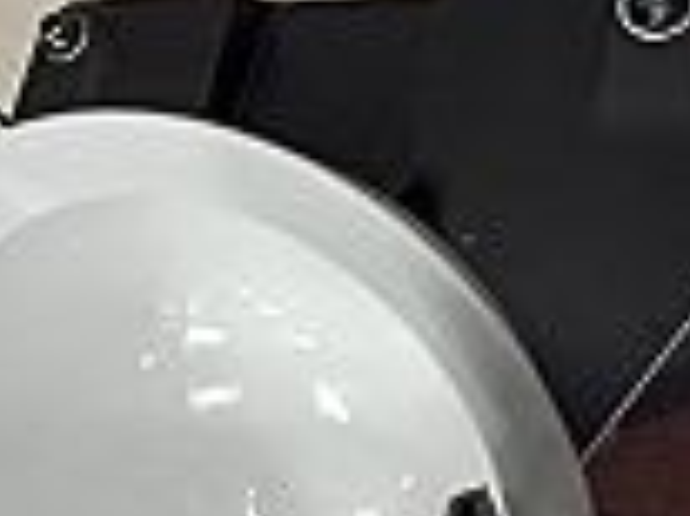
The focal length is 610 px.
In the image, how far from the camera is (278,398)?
0.533ft

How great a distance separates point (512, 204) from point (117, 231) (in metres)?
0.302

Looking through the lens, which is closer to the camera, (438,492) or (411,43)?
(438,492)

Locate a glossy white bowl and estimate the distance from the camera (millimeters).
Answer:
(204,378), 168 millimeters

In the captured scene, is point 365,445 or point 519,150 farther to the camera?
point 519,150

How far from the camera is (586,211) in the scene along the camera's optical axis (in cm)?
39.0

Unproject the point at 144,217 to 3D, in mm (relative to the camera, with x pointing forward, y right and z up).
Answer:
(160, -50, 10)

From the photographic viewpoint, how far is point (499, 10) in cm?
45.0

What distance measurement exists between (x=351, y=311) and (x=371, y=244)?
21mm

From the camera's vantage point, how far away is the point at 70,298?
6.73 inches

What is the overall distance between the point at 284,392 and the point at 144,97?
1.590 ft

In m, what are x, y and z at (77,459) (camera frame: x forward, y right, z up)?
(0.179, -0.073, -0.055)

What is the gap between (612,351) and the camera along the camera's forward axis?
1.173 ft

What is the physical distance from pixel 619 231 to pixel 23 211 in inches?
13.30

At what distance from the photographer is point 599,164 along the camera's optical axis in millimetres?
395

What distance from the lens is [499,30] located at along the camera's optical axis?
0.445 metres

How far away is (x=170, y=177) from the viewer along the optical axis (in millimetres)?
150
